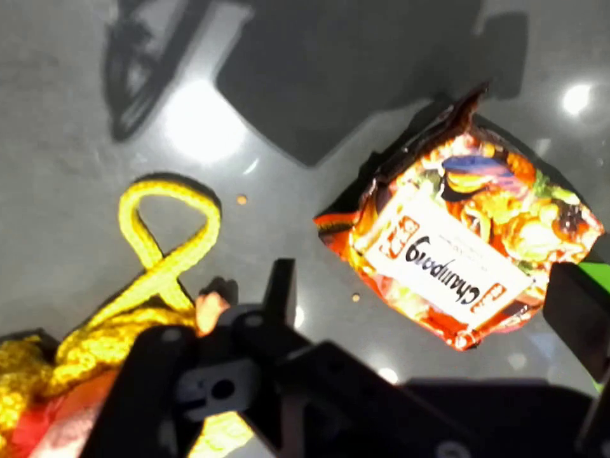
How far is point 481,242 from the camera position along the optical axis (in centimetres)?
29.4

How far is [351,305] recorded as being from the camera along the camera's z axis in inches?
13.82

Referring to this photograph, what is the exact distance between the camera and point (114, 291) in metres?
0.325

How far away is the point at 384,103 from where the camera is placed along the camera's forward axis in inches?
11.35

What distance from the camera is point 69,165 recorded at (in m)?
0.287

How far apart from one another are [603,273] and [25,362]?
1.347 ft

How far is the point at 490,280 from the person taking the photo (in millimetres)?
310

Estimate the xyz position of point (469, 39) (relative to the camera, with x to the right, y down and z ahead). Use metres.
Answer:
(0.100, -0.115, 0.277)

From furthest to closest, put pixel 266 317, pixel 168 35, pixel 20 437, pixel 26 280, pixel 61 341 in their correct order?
pixel 61 341, pixel 26 280, pixel 20 437, pixel 168 35, pixel 266 317

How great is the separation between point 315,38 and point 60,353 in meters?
0.262

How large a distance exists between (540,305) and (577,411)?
0.275m

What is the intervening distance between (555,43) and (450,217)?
0.420 ft

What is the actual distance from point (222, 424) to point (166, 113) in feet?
0.741

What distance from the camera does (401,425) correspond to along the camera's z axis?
2.84 inches

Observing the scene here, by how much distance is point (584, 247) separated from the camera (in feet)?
0.991

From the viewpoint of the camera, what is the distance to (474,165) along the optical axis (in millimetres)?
265

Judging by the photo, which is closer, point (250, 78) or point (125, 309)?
point (250, 78)

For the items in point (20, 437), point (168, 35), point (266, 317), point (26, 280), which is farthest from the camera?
point (26, 280)

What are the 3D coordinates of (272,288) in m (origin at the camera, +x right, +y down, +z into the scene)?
(-0.009, 0.017, 0.134)

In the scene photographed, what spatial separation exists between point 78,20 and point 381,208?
0.631ft

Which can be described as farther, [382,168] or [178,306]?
[178,306]

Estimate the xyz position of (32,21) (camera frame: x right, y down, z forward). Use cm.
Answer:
(-14.1, -10.7, 25.4)
